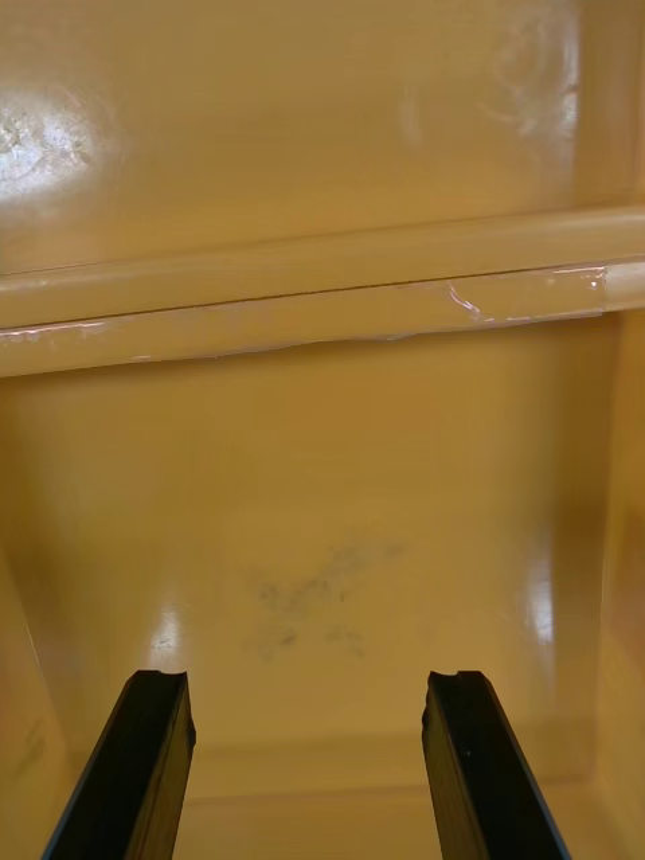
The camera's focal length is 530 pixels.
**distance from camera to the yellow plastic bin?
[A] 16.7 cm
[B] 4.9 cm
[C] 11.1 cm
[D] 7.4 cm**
[A] 16.7 cm

